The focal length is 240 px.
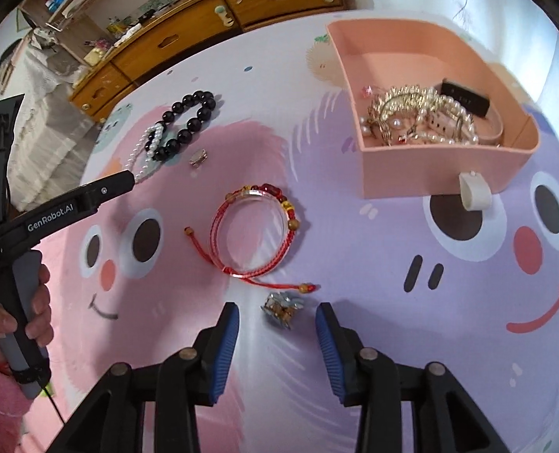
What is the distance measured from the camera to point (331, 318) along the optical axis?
98mm

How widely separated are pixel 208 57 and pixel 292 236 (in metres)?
0.333

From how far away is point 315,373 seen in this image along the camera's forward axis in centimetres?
11.5

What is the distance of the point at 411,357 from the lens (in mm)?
101

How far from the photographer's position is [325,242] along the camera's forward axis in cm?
14.1

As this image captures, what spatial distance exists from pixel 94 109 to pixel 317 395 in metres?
1.286

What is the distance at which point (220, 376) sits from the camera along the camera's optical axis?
0.071 metres

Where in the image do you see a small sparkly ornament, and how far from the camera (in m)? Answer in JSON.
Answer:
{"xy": [280, 309], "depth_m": 0.131}

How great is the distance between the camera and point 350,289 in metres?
0.126

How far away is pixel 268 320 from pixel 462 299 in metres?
0.118

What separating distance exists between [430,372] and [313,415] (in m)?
0.084

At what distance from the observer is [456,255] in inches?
4.39

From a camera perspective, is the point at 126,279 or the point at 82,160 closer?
the point at 126,279

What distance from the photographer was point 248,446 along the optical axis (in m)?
0.106

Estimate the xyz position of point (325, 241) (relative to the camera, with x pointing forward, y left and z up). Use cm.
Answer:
(14.1, -2.7, -0.9)

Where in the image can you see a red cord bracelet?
(219, 227)

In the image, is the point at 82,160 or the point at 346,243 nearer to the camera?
the point at 346,243

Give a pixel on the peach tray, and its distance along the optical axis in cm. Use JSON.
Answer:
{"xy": [431, 169], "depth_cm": 10.4}

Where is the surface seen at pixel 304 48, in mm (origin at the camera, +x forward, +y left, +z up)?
(224, -30, 215)

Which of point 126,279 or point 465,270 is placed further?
point 126,279
